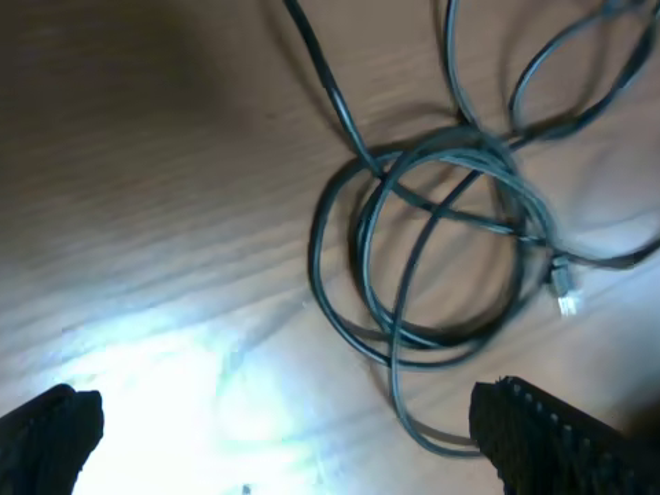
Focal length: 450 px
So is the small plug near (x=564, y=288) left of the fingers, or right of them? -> right
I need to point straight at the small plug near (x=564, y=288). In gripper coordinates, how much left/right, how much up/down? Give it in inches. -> right 6.3 inches / down 2.4 inches
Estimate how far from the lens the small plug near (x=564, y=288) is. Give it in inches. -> 10.0 inches
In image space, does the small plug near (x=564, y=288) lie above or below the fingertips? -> above
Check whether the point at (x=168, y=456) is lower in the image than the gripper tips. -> yes
